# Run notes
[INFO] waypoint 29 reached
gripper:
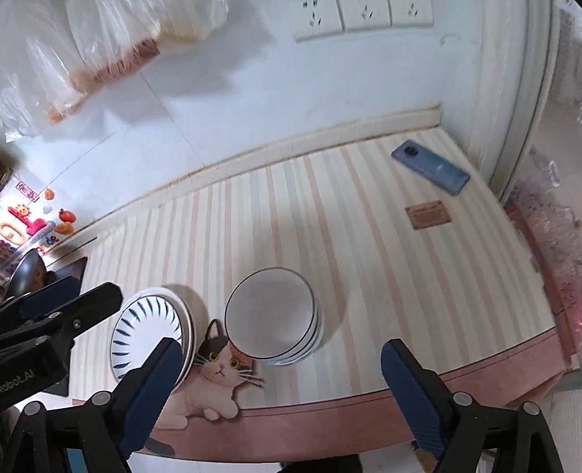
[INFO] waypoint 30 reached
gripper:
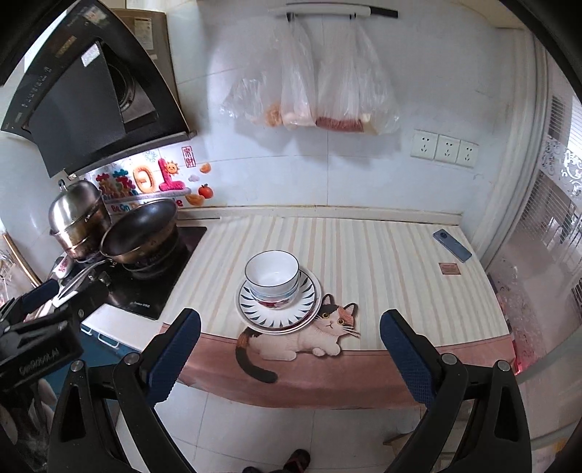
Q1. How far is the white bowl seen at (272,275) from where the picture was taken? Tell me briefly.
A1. 508 mm, roughly.

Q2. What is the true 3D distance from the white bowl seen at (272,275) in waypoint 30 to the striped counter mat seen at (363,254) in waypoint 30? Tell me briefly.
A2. ~305 mm

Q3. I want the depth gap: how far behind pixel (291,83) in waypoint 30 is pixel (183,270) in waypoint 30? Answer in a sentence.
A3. Depth difference is 220 mm.

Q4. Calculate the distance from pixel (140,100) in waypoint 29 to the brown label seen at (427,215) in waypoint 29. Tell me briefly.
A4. Best guess: 565 mm.

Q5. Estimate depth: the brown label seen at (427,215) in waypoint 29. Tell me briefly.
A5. Somewhere near 438 mm.

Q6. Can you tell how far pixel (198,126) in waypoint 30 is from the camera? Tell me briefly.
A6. Approximately 617 mm.

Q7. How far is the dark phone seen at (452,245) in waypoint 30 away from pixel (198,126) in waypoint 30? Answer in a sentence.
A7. I'd say 954 mm.

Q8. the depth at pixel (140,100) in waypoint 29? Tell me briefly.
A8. Around 422 mm.

